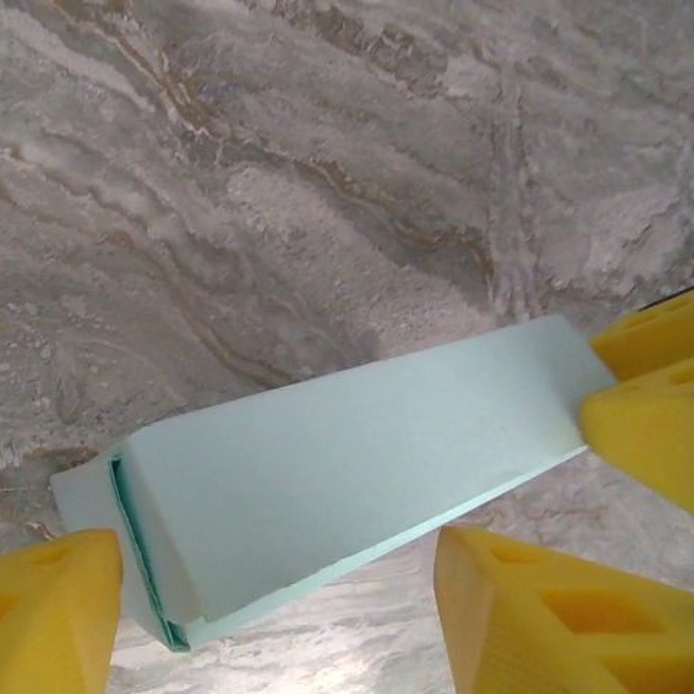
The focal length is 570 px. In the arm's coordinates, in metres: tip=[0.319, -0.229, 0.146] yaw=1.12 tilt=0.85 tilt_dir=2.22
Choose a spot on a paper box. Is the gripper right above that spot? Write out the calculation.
Paper box: at (349, 463)
Going straight down, the gripper lands at: (241, 556)
Offset right in the image: about 0.027 m
Offset up in the image: about 0.018 m
Image right, in the arm's axes = (cos(yaw), sin(yaw)) = (cos(1.12), sin(1.12)) = (0.436, 0.900)
Image up, in the arm's axes = (-sin(yaw), cos(yaw)) = (-0.900, 0.436)
Move = offset right * image right + offset up * image up = 0.027 * (0.436, 0.900) + 0.018 * (-0.900, 0.436) = (-0.004, 0.032) m
Goal = tip + move = (0.319, -0.229) + (-0.004, 0.032) = (0.315, -0.197) m
Distance to move = sqrt((-0.004)^2 + 0.032^2) = 0.032 m
Lined up (within 0.02 m)? 0.032 >= 0.02, so no
